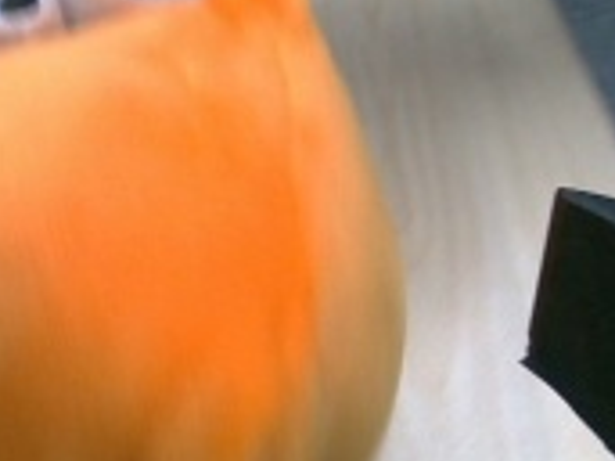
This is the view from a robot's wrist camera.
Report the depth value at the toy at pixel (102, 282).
0.109 metres.
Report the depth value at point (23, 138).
0.111 metres.
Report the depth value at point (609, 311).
0.093 metres.
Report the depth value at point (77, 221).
0.109 metres.
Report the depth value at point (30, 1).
0.139 metres.
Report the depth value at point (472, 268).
0.229 metres.
